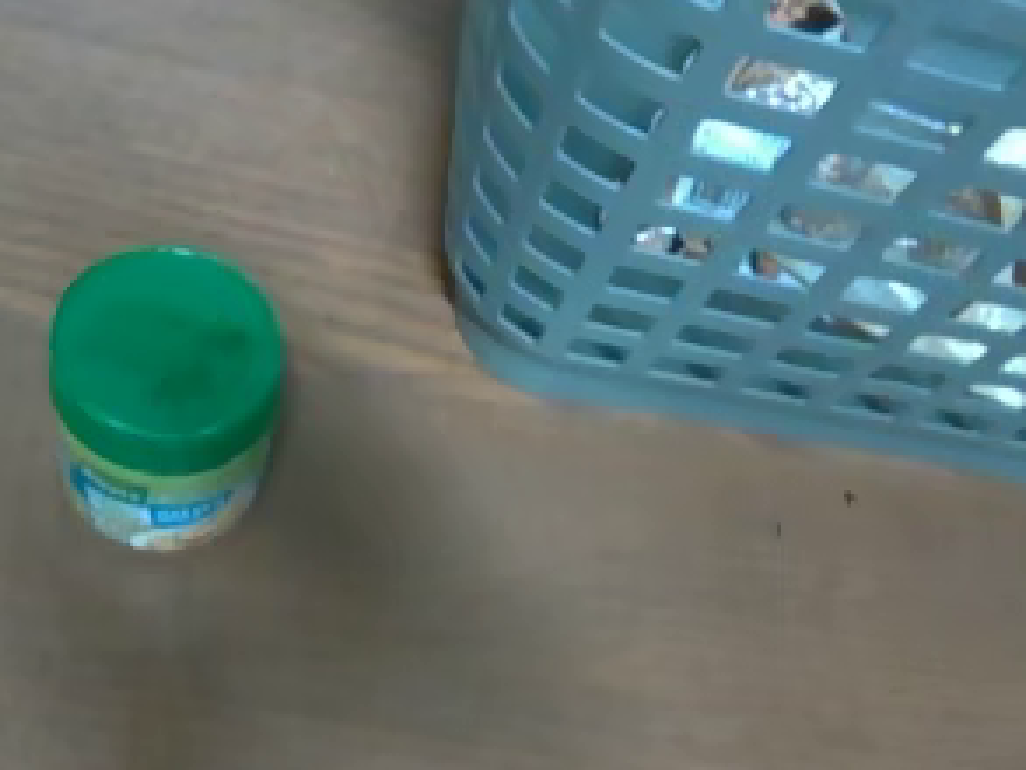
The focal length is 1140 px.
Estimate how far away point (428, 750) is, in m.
0.376
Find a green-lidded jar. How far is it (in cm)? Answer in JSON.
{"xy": [166, 323], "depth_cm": 32.7}
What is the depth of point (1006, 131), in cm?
27.6
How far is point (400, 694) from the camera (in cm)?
38.2
